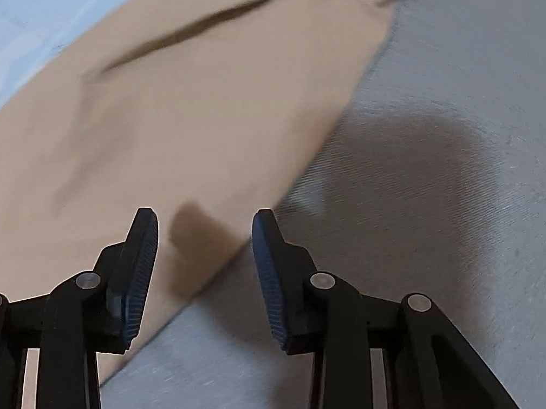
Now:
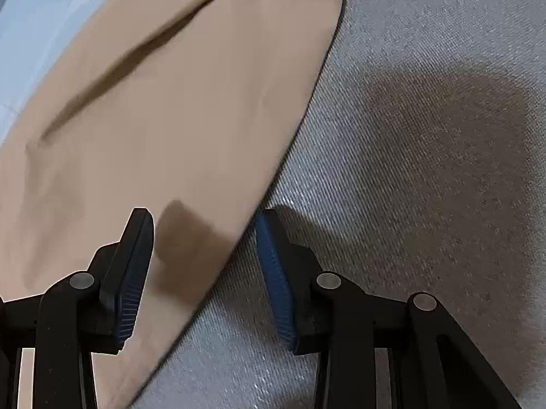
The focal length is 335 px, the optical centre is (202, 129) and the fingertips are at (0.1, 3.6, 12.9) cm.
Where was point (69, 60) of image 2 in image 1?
[140, 8]
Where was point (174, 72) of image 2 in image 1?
[244, 45]
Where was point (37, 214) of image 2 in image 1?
[82, 143]
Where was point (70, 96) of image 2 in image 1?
[138, 41]
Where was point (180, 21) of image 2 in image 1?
[254, 3]
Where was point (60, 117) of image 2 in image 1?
[123, 58]
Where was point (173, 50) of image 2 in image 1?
[243, 26]
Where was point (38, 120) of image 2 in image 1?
[93, 57]
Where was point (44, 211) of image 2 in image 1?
[91, 140]
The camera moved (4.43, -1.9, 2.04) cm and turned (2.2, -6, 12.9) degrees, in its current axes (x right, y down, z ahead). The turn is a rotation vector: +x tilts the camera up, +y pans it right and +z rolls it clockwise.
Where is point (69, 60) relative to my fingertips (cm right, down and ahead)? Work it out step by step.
In image 1: (140, 8)
Lens distortion: small
Without the rotation = (140, 8) rotated by (-2.2, 6, -12.9) degrees = (153, 37)
Shift in x = 153 − 69 = 84 px
Pixels from centre = 153 − 202 = -49 px
Depth = (focal length × move right − pixels from centre × move ahead) / shift = (335 × 4.43 − (-49) × 2.04) / 84 = (1484.05 − (-99.96)) / 84 = 1584.01 / 84 = 18.9 cm
Right of the camera ≈ -8.0 cm
Down from the camera ≈ -4.2 cm
Offset = (right, down, depth) − fingertips = (-8.0, -4.2, 18.9) − (0.1, 3.6, 12.9) = (-8.1, -7.8, 6.0) cm
Between the fingers? no
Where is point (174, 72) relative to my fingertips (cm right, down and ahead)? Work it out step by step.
In image 1: (244, 45)
Lens distortion: small
Without the rotation = (244, 45) rotated by (-2.2, 6, -12.9) degrees = (261, 46)
Shift in x = 261 − 174 = 87 px
Pixels from centre = 261 − 202 = 59 px
Depth = (focal length × move right − pixels from centre × move ahead) / shift = (335 × 4.43 − 59 × 2.04) / 87 = (1484.05 − 120.36) / 87 = 1363.69 / 87 = 15.7 cm
Right of the camera = (x − centre x) × depth / focal length = (174 − 202) × 15.7 / 335 = -1.3 cm
Down from the camera = (y − centre y) × depth / focal length = (72 − 129) × 15.7 / 335 = -2.7 cm
Offset = (right, down, depth) − fingertips = (-1.3, -2.7, 15.7) − (0.1, 3.6, 12.9) = (-1.4, -6.3, 2.8) cm
Between the fingers? no
